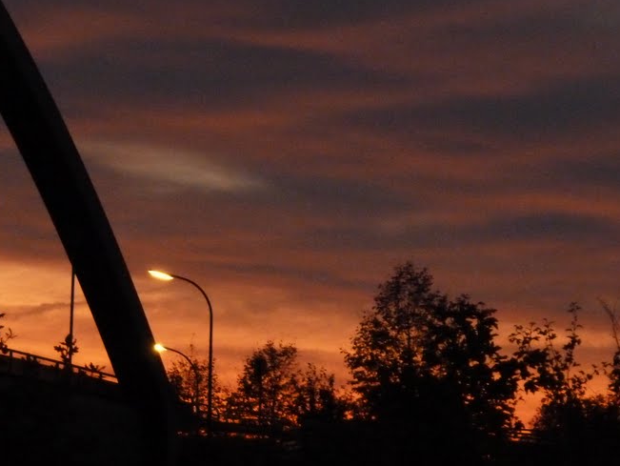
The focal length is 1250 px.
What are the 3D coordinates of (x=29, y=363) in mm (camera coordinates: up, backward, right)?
(-1395, -13489, -2996)

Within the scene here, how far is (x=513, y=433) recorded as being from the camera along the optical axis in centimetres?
1303

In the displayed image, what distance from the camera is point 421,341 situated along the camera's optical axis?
77968mm

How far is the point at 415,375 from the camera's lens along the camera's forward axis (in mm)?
13616

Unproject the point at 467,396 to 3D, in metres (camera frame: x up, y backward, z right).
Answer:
(-1.91, -14.47, 1.83)

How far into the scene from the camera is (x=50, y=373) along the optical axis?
70.9 ft

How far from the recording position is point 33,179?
115 feet

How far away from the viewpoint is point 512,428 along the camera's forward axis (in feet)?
49.0

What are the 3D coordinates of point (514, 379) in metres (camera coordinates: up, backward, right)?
(-9.22, -78.00, 12.88)

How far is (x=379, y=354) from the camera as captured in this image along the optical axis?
79.2 m

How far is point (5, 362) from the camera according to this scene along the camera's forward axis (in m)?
28.3

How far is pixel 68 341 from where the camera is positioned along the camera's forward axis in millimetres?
21867
